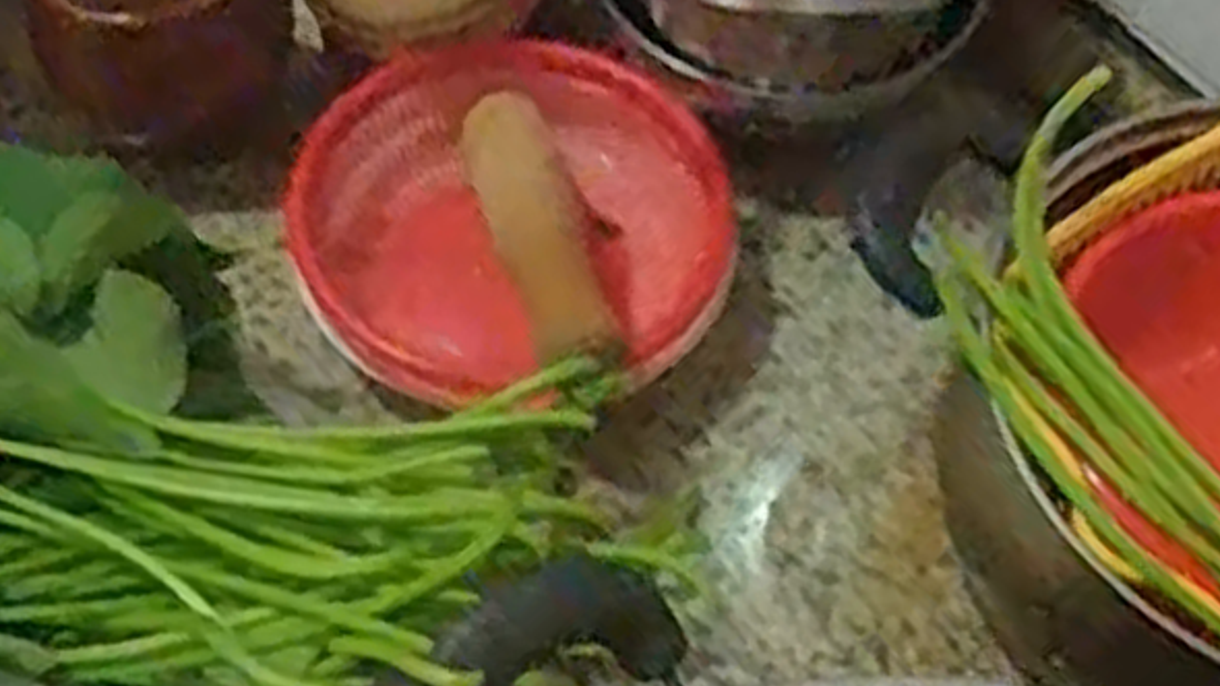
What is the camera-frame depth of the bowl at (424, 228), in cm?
65.4
